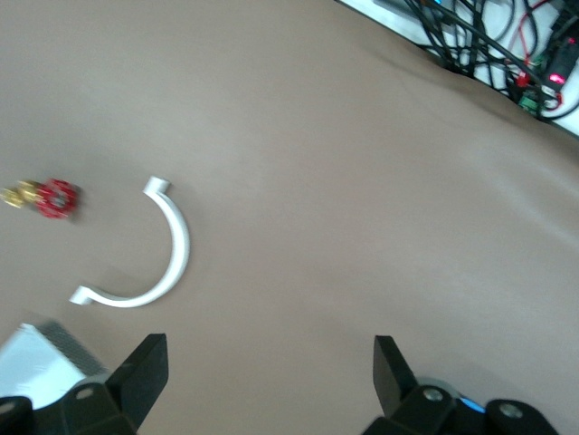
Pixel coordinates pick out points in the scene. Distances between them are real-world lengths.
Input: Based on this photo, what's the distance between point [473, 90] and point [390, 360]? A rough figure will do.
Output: I get 44 cm.
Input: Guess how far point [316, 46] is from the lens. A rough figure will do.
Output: The depth is 46 cm.
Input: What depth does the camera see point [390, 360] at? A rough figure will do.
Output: 13 cm from the camera.
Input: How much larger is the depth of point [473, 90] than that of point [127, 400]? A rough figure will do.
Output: Roughly 34 cm farther from the camera.
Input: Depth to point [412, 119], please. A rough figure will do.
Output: About 45 cm.
